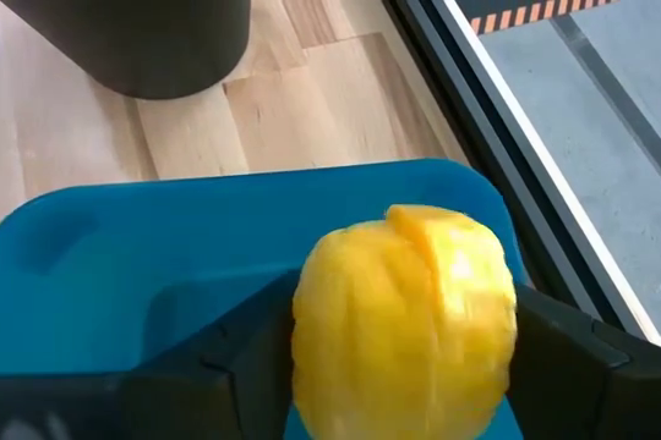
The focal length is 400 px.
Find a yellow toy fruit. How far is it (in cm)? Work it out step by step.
Position in the image: (402, 319)
Edges: (295, 322), (515, 322)
Span in the image = 515 - 295 = 220 px
Real span: about 4.5 cm
Distance = focal length * real span / span in the image = 400 * 4.5 / 220 = 8.2 cm
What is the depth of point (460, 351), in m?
0.076
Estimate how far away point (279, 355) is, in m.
0.079
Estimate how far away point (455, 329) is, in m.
0.075
